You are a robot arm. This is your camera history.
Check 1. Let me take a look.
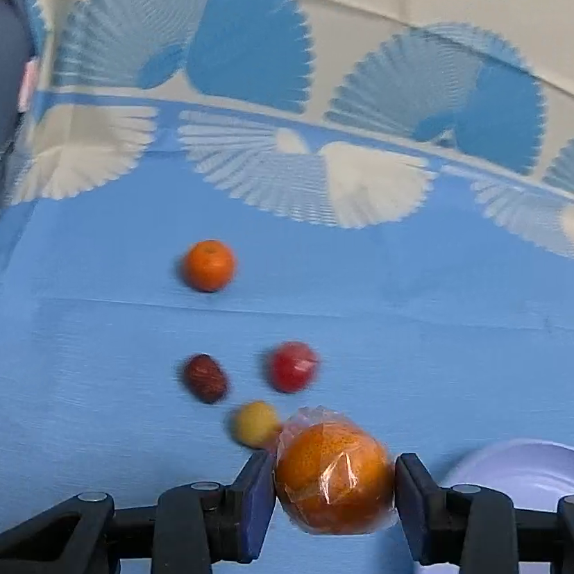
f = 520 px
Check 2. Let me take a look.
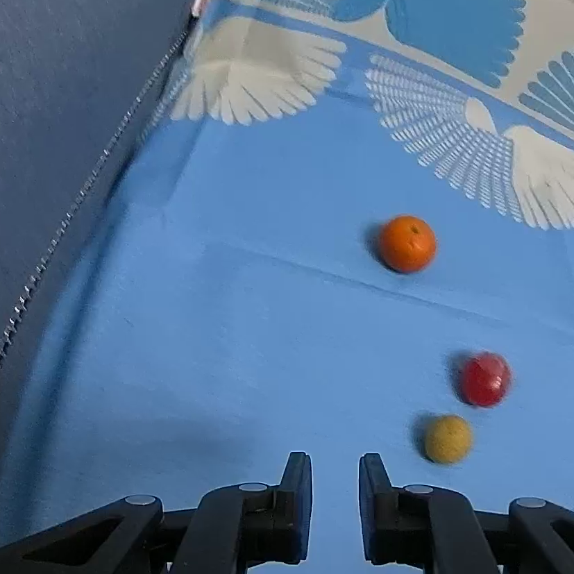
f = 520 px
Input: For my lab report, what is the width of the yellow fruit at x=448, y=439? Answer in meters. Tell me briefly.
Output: About 0.030 m across.
